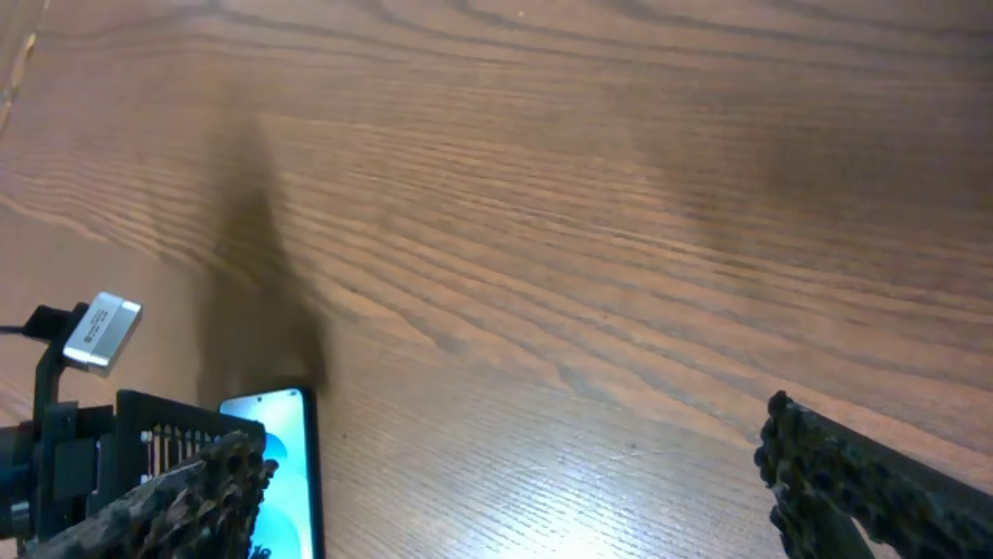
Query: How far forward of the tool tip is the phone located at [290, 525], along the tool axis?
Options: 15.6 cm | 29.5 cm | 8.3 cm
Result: 15.6 cm
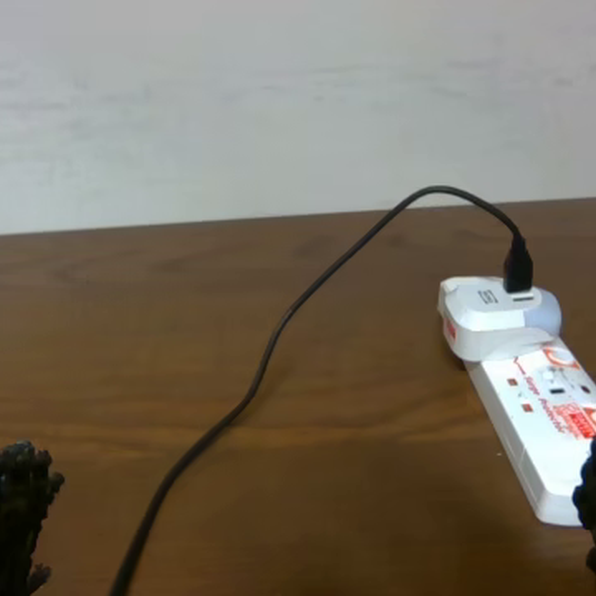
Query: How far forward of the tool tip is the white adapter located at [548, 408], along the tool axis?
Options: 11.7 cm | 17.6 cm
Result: 17.6 cm
